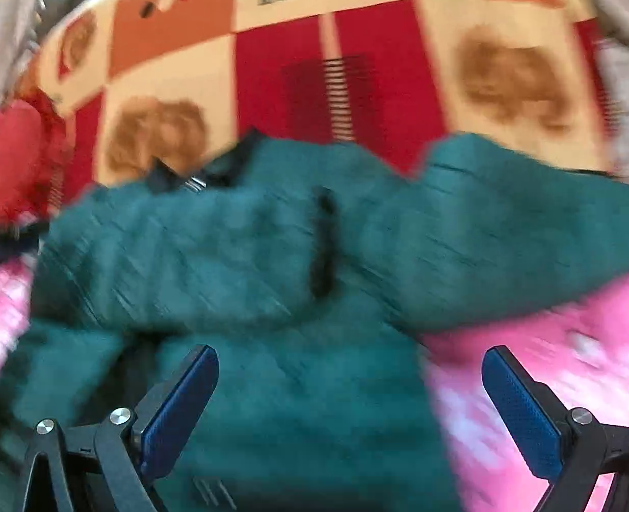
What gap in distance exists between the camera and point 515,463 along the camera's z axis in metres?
0.138

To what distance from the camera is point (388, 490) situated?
0.128 meters

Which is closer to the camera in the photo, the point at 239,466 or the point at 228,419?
the point at 239,466

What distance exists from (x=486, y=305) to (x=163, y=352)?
0.828 ft

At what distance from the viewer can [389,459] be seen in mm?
142

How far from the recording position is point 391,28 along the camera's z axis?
0.329 m

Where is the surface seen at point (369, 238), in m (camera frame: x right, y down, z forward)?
(0.046, -0.015, 0.263)

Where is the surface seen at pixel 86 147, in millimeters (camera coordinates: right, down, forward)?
(-415, -192, 432)

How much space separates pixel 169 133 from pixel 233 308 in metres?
0.313

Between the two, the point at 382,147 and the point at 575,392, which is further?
the point at 382,147

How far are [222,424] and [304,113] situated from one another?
352 mm

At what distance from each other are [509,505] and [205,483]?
0.591 ft

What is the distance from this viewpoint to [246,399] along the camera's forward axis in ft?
0.583

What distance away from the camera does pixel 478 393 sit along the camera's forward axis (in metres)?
0.187

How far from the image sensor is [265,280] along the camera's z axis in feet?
0.781

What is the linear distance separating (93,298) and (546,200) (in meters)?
0.435

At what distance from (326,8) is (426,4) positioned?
13.9 centimetres

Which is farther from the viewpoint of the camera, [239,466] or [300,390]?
[300,390]

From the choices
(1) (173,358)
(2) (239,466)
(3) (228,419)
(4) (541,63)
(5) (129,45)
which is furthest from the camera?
(5) (129,45)

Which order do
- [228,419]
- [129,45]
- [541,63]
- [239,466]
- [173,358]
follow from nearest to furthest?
[239,466] < [228,419] < [173,358] < [541,63] < [129,45]

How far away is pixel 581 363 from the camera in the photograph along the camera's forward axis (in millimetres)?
182

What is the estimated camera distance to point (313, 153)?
331 mm

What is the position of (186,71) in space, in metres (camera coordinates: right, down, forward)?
(-0.196, -0.271, 0.382)
